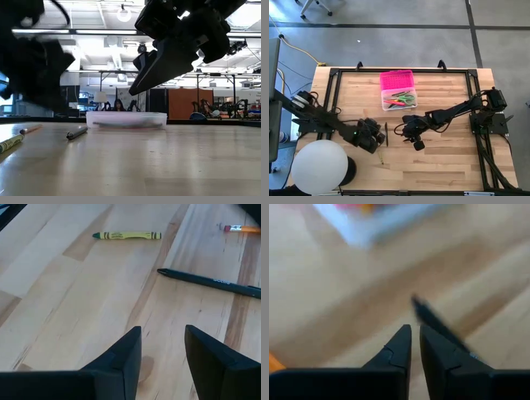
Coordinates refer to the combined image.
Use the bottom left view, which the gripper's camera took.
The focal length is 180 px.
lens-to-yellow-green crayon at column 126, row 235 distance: 0.23 metres
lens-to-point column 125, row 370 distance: 0.06 metres
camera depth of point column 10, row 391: 0.04 metres
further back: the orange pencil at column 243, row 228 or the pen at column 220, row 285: The orange pencil
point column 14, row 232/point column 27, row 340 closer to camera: Point column 27, row 340
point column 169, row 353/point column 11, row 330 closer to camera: Point column 169, row 353
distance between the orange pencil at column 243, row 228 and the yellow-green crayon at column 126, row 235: 0.16 metres
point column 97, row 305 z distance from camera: 0.20 metres
